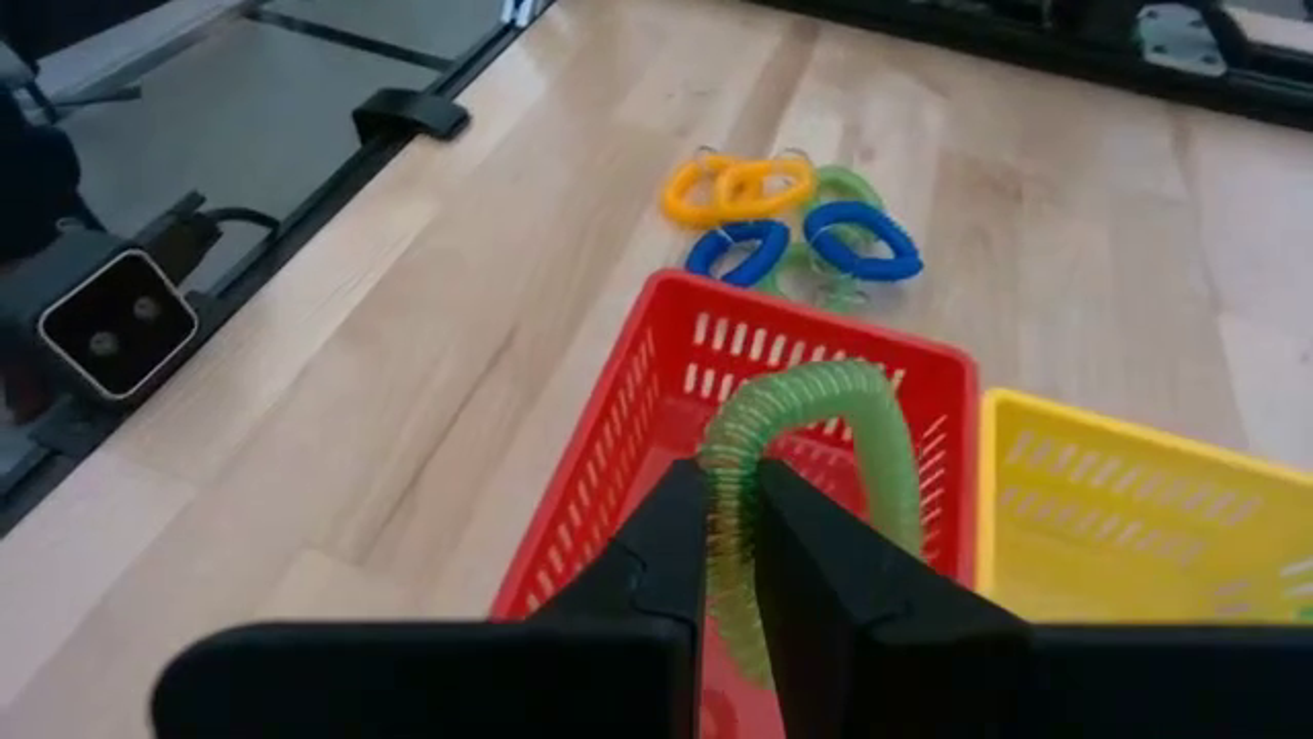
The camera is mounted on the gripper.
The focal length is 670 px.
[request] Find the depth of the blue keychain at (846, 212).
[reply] Somewhere near 306 mm.
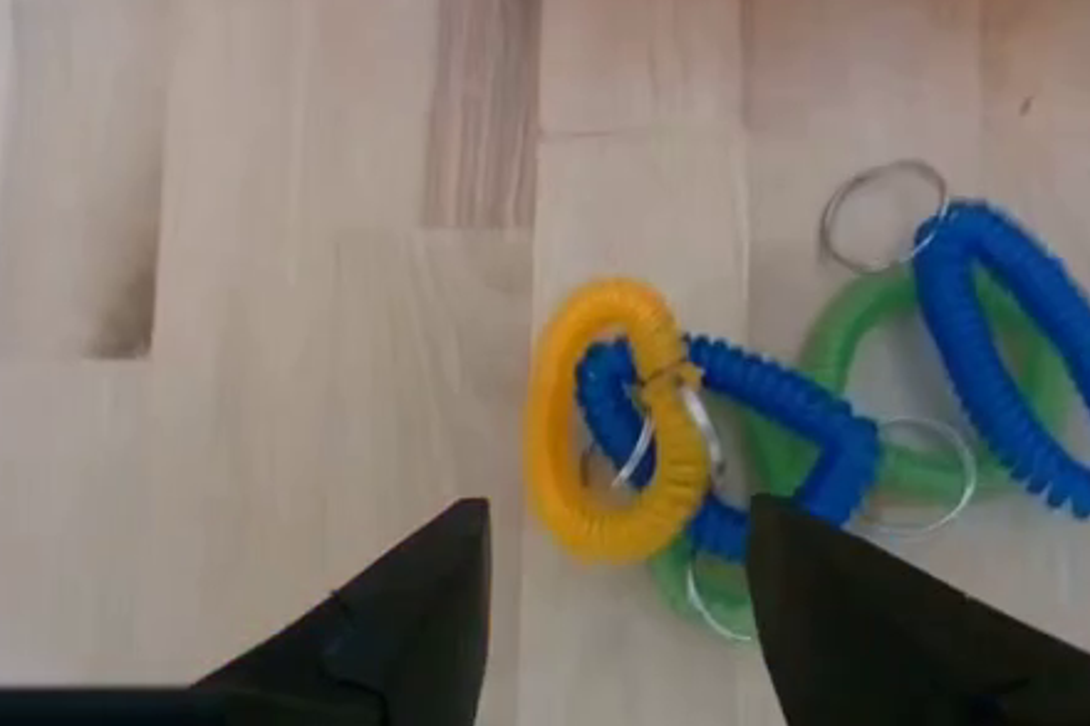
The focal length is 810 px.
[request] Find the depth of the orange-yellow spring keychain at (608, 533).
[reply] Somewhere near 155 mm.
